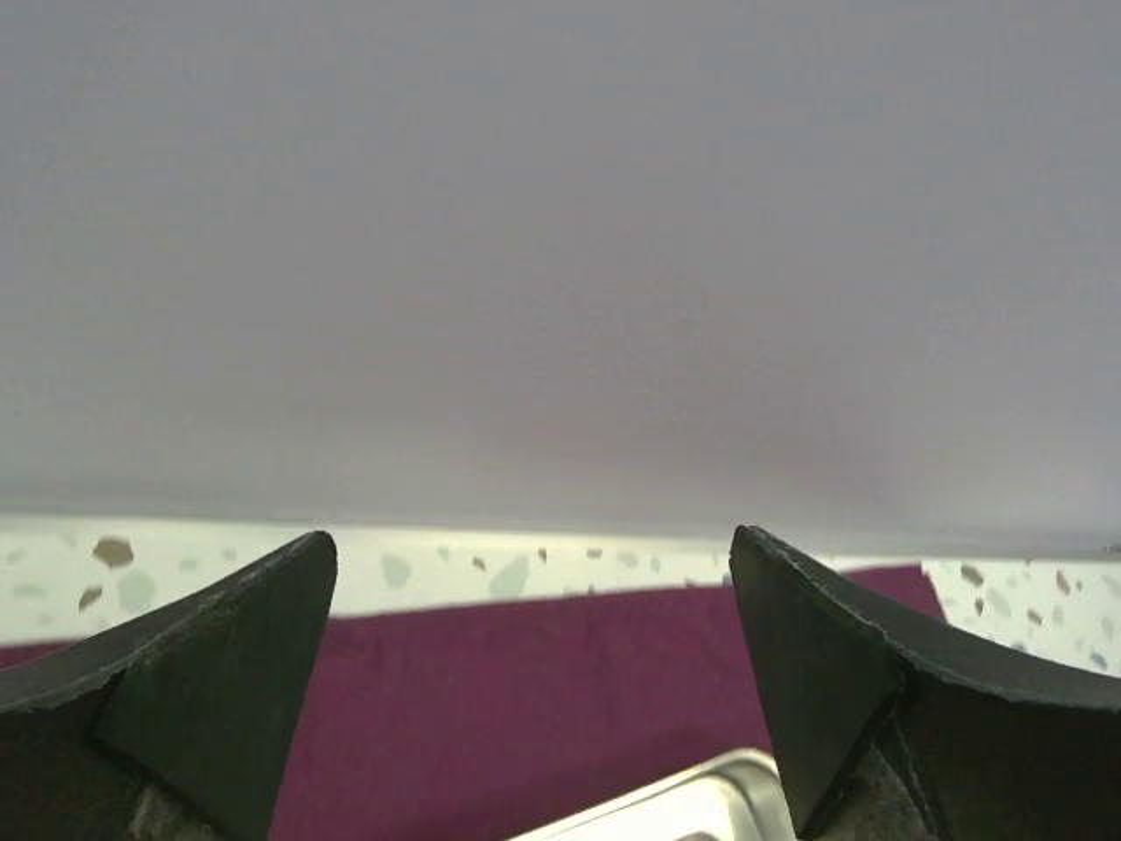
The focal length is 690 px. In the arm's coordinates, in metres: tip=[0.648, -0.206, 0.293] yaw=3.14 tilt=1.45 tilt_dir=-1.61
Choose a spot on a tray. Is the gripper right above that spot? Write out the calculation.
Tray: pixel (729, 798)
Going straight down, the gripper lands at: (412, 747)
Gap right in the image ≈ 0.186 m
Gap up in the image ≈ -0.021 m
Image right, in the arm's axes = (cos(yaw), sin(yaw)) = (cos(3.14), sin(3.14)) = (-1.000, 0.002)
Image up, in the arm's axes = (-sin(yaw), cos(yaw)) = (-0.002, -1.000)
Move = gap right × image right + gap up × image up = 0.186 × (-1.000, 0.002) + (-0.021) × (-0.002, -1.000) = (-0.186, 0.021) m
Target = tip + move = (0.648, -0.206) + (-0.186, 0.021) = (0.462, -0.185) m
Length of the move = √((-0.186)² + 0.021²) = 0.187 m
Lined up (within 0.02 m)? 0.187 ≥ 0.02, so no
